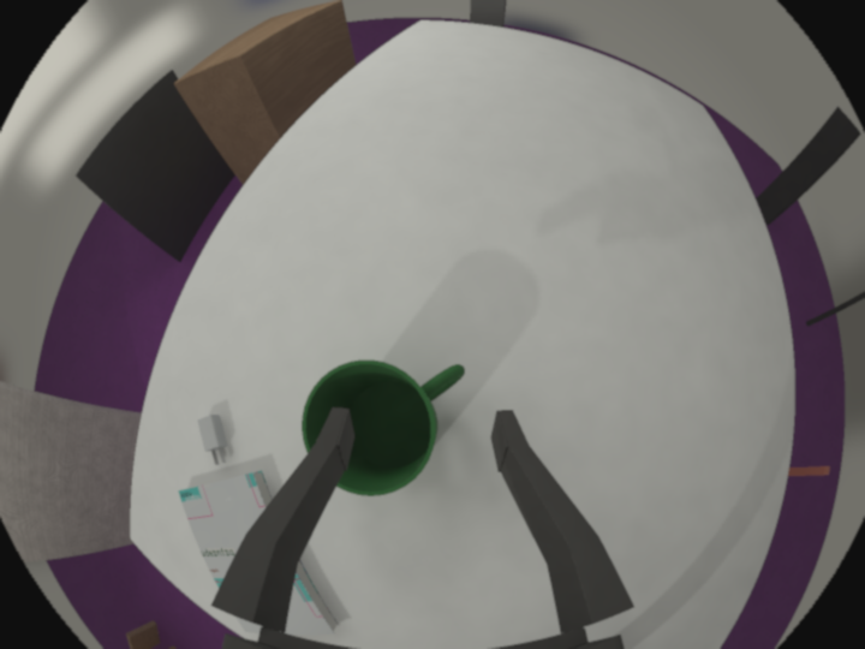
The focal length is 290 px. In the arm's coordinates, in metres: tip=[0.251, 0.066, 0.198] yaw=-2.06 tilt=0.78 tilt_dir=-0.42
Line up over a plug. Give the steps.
Plug: at (213, 435)
Going straight down, the gripper lands at: (432, 420)
Gap right in the picture ≈ -0.247 m
Gap up in the picture ≈ -0.040 m
Picture right, in the arm's axes = (cos(yaw), sin(yaw)) = (cos(-2.06), sin(-2.06)) = (-0.470, -0.883)
Picture up, in the arm's axes = (-sin(yaw), cos(yaw)) = (0.883, -0.470)
Move = gap right × picture right + gap up × picture up = -0.247 × (-0.470, -0.883) + (-0.040) × (0.883, -0.470) = (0.081, 0.237) m
Goal = tip + move = (0.251, 0.066) + (0.081, 0.237) = (0.332, 0.303) m
Length of the move = √(0.081² + 0.237²) = 0.250 m
Lined up before the move (within 0.02 m)? 0.250 ≥ 0.02, so no
